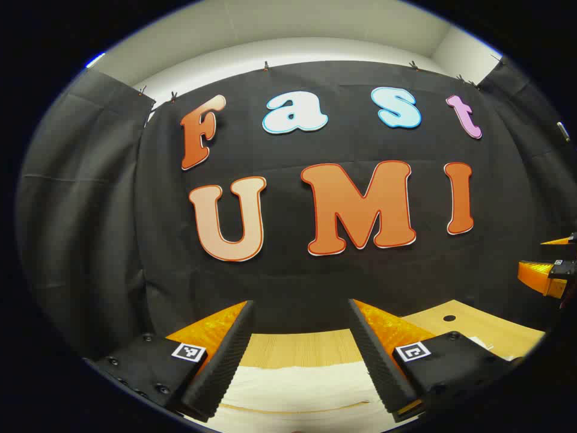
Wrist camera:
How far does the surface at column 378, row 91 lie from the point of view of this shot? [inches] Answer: 26.2
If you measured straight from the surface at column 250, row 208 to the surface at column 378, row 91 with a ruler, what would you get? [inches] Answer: 34.1
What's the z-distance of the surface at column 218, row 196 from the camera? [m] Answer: 0.687
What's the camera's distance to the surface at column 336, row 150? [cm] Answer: 66.4
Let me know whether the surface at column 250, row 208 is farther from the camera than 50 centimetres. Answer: Yes
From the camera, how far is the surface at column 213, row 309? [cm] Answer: 68.3
